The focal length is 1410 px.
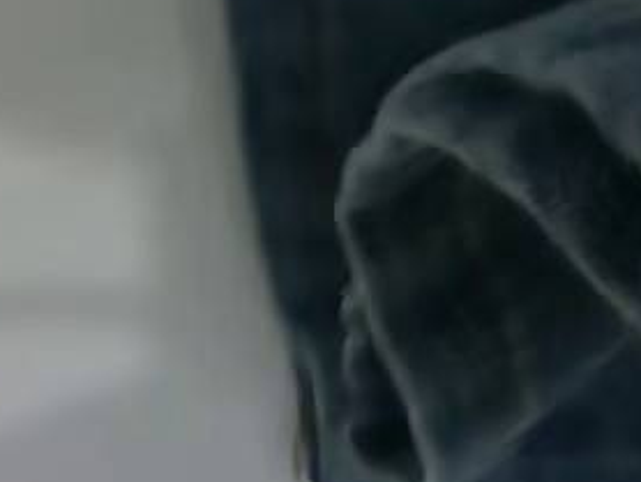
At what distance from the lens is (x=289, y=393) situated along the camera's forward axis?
0.247 m

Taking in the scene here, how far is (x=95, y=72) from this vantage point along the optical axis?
244 millimetres

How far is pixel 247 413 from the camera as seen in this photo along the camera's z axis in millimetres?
246

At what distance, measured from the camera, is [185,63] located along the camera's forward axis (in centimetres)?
24.5

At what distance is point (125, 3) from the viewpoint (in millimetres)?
244
